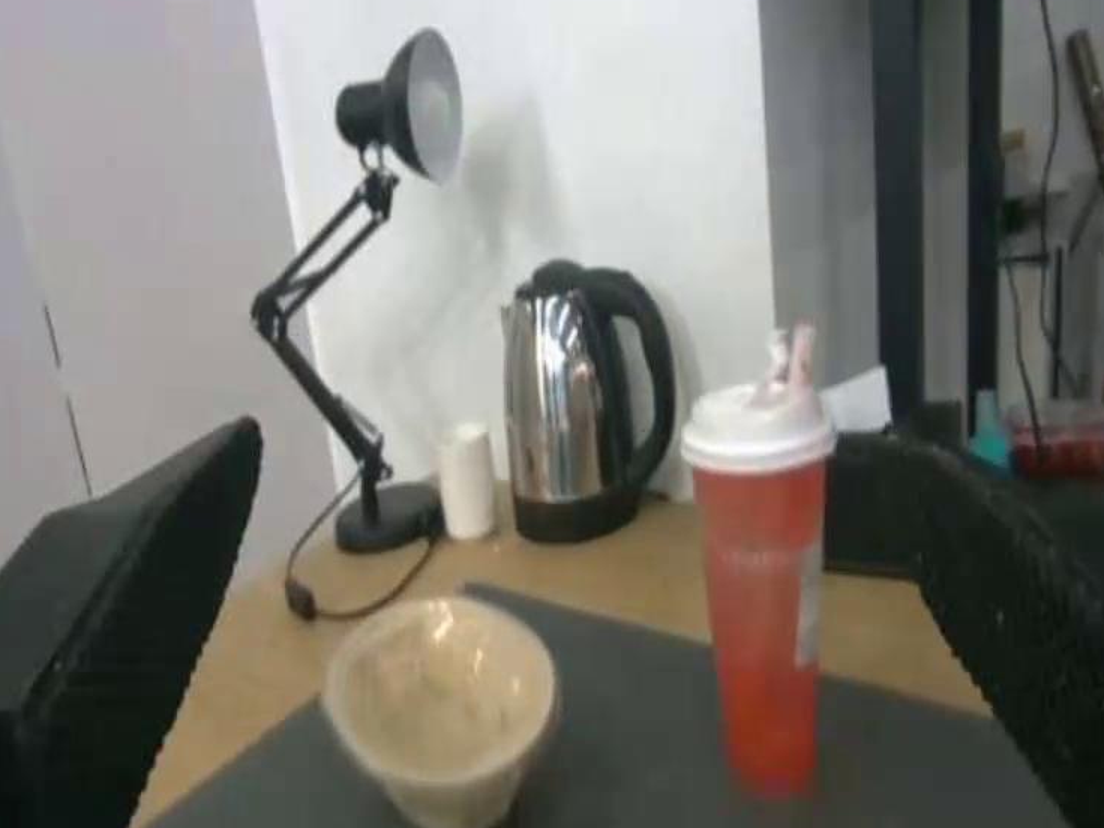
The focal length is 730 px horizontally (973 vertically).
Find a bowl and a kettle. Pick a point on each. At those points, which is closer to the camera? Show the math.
Bowl: pixel (444, 716), depth ~ 56.2 cm
Kettle: pixel (575, 399), depth ~ 81.4 cm
Depths: 56.2 < 81.4
Closer: bowl
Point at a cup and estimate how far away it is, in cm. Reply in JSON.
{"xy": [759, 579], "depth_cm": 42.4}
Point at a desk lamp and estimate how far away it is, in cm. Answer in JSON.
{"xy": [371, 108], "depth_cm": 78.5}
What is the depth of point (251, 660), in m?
0.744
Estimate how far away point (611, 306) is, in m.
0.806
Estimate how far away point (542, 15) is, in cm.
85.7
